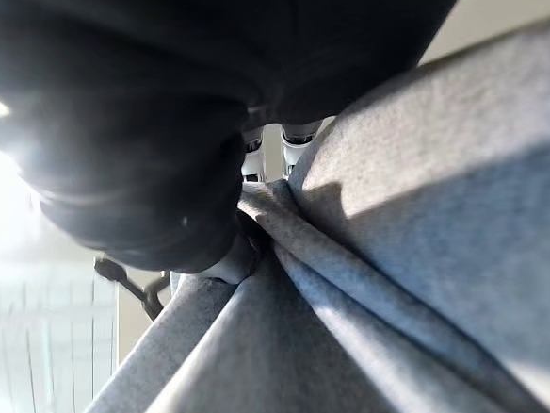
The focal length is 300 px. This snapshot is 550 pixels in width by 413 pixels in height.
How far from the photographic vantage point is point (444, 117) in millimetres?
70

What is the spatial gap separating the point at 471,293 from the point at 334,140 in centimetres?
5.3

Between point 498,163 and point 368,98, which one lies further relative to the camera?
point 368,98

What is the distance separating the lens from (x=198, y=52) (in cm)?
6.1

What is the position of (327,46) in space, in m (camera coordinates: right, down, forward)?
(0.012, -0.038, 0.073)

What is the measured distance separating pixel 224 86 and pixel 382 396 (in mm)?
89

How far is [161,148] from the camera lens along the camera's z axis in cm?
6.5

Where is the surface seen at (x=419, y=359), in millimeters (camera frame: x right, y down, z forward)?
(36, 38, 74)

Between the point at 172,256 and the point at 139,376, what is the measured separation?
4.2cm

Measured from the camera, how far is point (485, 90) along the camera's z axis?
0.205 ft

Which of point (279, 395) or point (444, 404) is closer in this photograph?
point (444, 404)

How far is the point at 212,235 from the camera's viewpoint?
3.39 inches

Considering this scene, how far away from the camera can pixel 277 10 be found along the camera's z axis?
0.207 ft

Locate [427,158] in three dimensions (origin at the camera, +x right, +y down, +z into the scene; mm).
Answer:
(37, -11, 74)

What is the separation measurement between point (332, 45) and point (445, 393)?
0.084 meters

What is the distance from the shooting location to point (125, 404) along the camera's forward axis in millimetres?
87

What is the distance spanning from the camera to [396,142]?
0.079 meters

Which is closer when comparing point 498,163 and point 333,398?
point 498,163

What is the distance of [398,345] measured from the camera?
78 millimetres

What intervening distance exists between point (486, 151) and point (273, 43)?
0.052 m

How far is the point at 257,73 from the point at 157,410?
0.094 m
